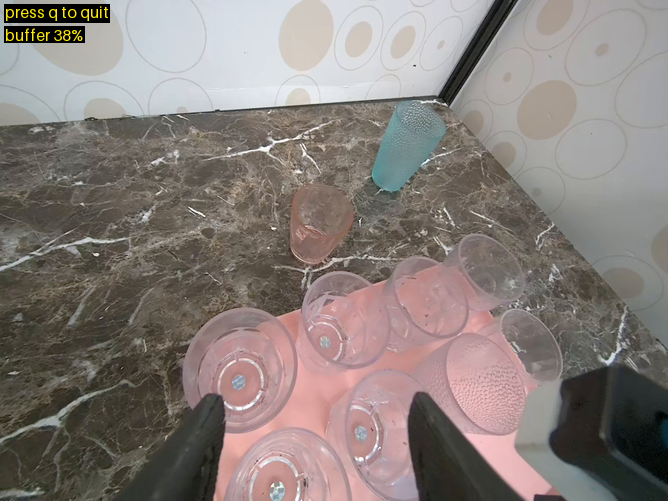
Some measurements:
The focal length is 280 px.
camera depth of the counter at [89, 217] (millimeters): 318
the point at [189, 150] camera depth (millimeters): 412
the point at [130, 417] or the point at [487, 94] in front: point at [130, 417]
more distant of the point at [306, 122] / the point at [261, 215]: point at [306, 122]
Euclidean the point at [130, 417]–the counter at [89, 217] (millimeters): 224
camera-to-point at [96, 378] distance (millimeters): 247
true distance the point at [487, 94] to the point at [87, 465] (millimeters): 911
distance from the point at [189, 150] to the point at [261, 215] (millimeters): 153
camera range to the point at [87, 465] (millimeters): 218
